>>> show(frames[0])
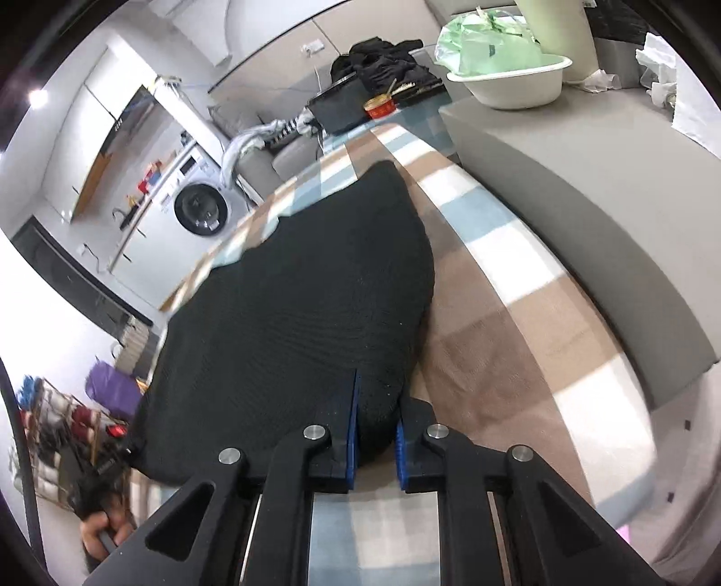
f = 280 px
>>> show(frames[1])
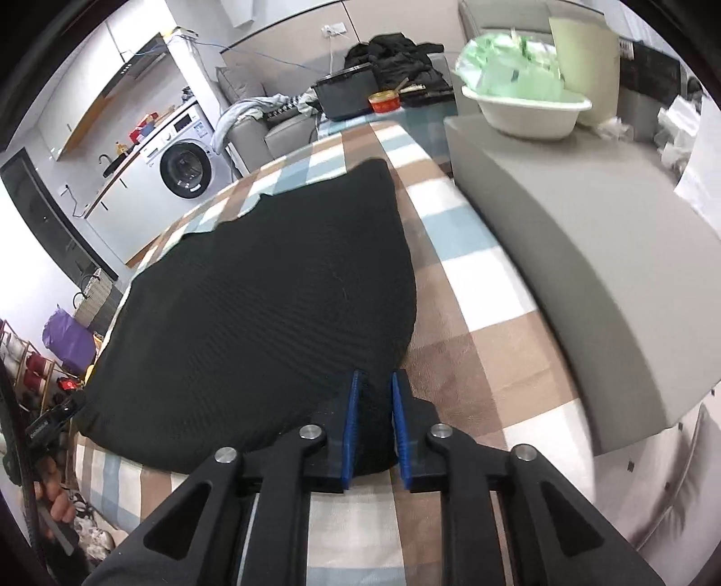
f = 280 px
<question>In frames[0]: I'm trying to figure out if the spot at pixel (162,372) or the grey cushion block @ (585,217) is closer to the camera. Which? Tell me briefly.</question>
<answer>The grey cushion block @ (585,217) is closer to the camera.</answer>
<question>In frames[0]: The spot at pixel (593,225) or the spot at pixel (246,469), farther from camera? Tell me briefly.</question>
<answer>The spot at pixel (593,225), by depth.</answer>
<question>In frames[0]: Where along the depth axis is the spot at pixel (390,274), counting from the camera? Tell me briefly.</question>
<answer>The camera is 21.2 cm from the spot at pixel (390,274).</answer>
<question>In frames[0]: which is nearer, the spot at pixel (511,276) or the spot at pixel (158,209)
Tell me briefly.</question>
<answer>The spot at pixel (511,276), it seems.</answer>
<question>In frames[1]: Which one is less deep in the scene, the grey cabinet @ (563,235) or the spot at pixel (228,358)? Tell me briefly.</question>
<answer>The grey cabinet @ (563,235) is the nearer one.</answer>
